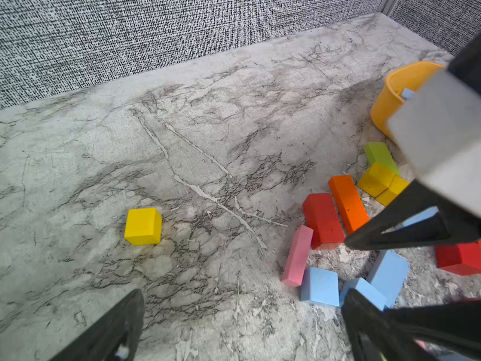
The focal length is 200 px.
[request] If the yellow cube at 144,220 is to end up where the small blue block at 318,288 is now, must it go right or left in the camera view?
[reply] right
[request] Going to the small blue block at 318,288 and then back again, does the gripper move leftward first, in the camera's view?
[reply] no
